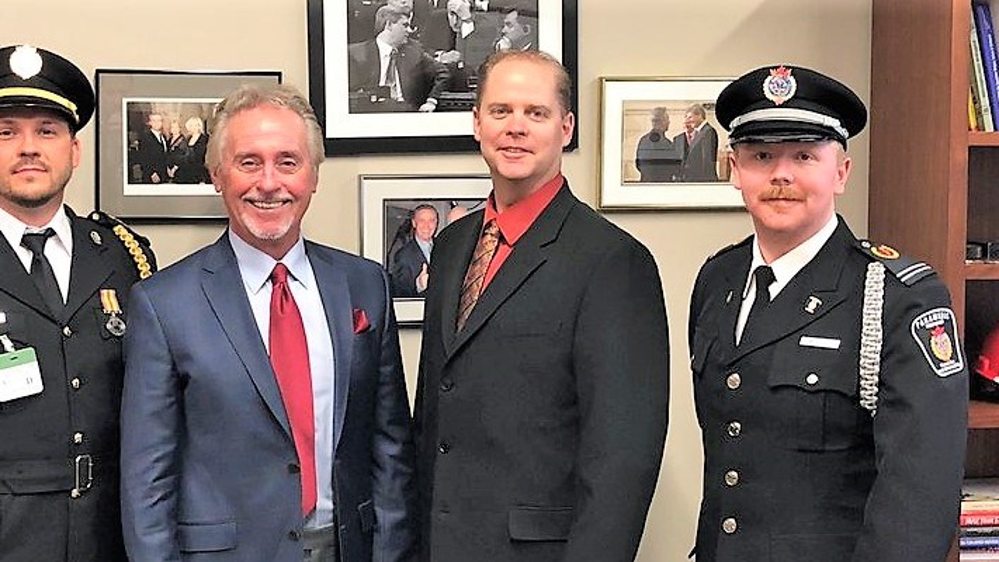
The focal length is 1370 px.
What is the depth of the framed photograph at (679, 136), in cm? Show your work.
Opposite edges: (597, 203), (743, 203)
Real size: about 28.0 cm
Size in pixels = 743 - 597 = 146 px
Distance = focal length * real size / size in pixels = 1370 * 28.0 / 146 = 262.7 cm
